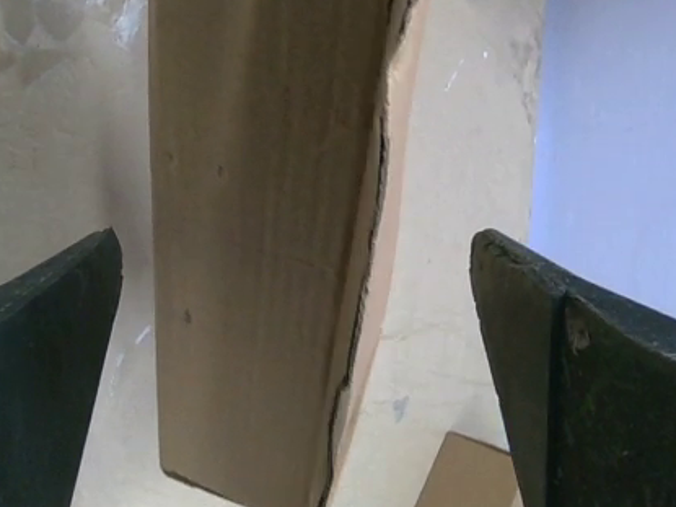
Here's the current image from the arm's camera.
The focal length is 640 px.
fingertip-to-box near (267,132) lateral offset = left 0.4 cm
